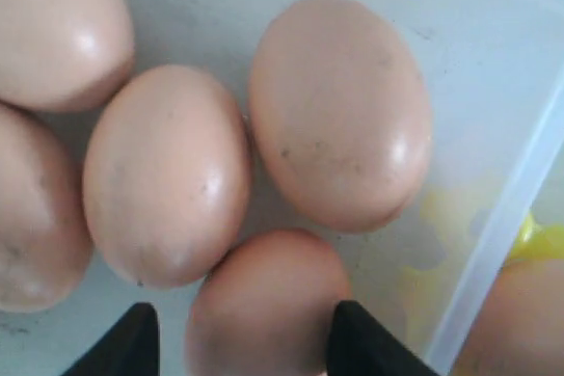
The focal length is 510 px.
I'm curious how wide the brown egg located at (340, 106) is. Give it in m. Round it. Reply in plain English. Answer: About 0.04 m, judging by the image.
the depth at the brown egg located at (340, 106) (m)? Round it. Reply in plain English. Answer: The depth is 0.10 m.
